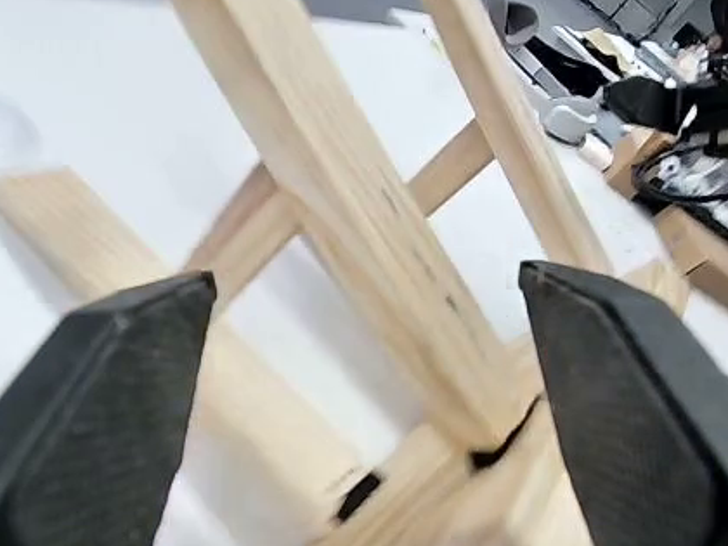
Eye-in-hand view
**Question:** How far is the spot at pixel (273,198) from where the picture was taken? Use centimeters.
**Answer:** 15.3cm

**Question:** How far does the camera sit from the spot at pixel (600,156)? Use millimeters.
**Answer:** 941mm

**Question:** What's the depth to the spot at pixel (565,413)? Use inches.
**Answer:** 3.3in

